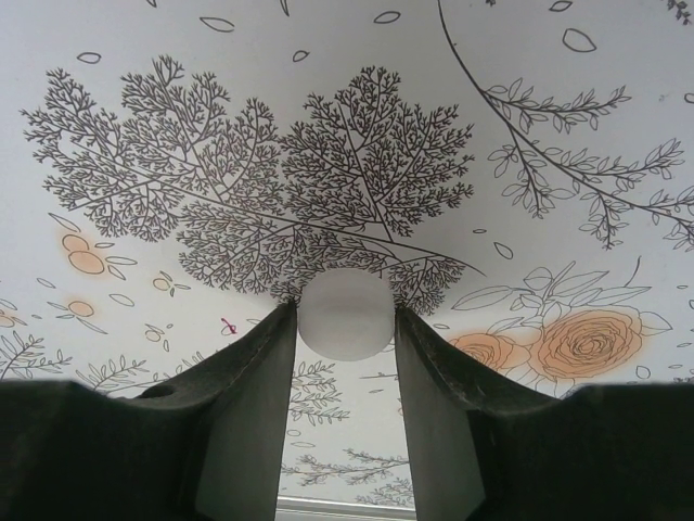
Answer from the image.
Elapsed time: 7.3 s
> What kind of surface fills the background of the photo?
A white surface with botanical line drawings
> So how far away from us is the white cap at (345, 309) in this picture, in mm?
138
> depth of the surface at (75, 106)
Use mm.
109
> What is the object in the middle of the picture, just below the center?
A round, smooth white object
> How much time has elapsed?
7.3 s
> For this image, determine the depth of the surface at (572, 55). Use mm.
98
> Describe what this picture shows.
Two dark gripper fingers hold a round white object over a pale surface decorated with branches, leaves and orange flowers.
